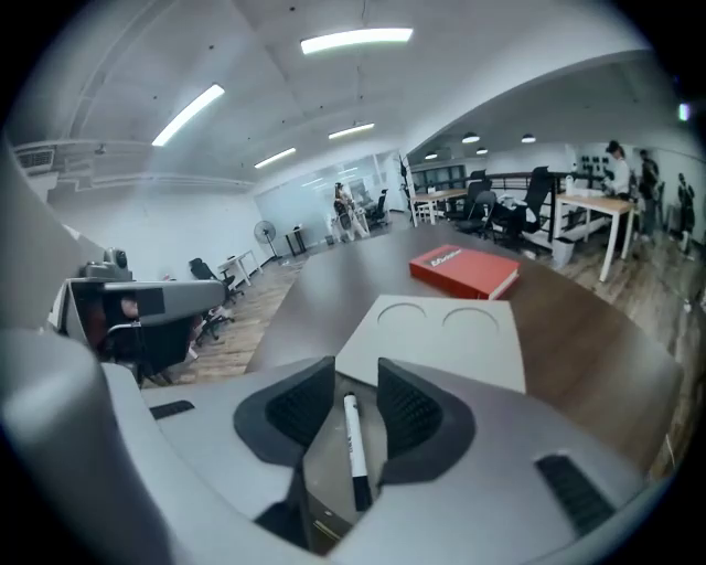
In this image, the depth of the red book at (463, 272) is roughly 0.35 m.
The camera is separated from point (457, 219) by 2.18 m.
distance from the red book at (463, 272) to point (261, 353) is roughly 0.51 m
Relative to the camera, point (317, 240) sits at a depth of 5.42 m.
Between point (260, 305) and point (261, 353), the one closer to the camera is point (261, 353).
In the depth comparison of point (393, 337) and point (264, 170), the closer one is point (393, 337).
